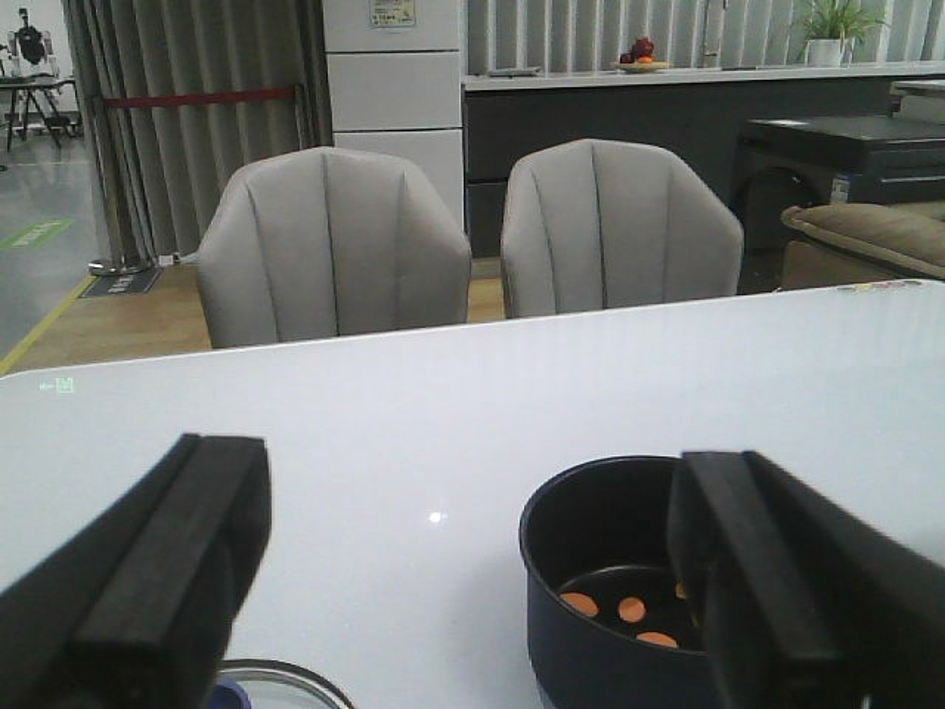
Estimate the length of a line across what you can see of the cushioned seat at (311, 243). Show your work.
Physical size ≈ 42.2 cm
Edge pixels: (198, 255), (459, 228)
Size in pixels = √((459 - 198)² + (255 - 228)²) = 262 px
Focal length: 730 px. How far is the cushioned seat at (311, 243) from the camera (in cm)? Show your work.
Distance = focal length × physical size / size in pixels = 730 × 42.2 / 262 = 117.6 cm
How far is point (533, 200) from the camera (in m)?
1.299
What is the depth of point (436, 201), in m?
1.268
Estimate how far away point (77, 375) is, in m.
0.833
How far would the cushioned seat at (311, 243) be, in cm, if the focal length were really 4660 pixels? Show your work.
Distance = focal length × physical size / size in pixels = 4660 × 42.2 / 262 = 750.6 cm
